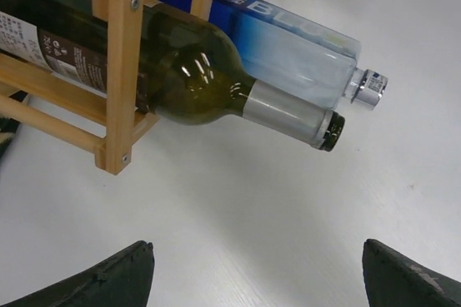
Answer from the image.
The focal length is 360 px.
- the green bottle located at (184, 79) left/right from fingers: 4.8 centimeters to the left
